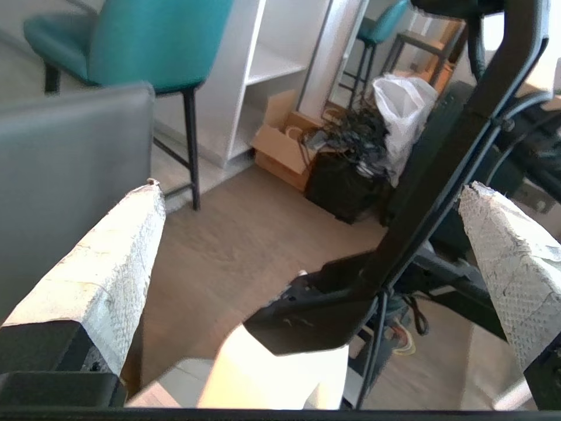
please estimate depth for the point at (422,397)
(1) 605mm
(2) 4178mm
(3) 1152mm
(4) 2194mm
3
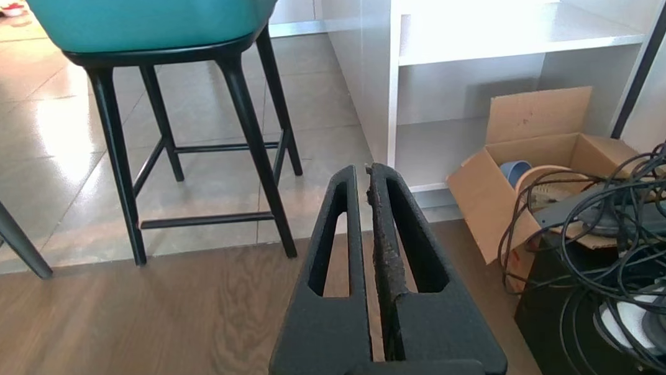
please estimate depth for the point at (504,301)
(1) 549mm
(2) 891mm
2
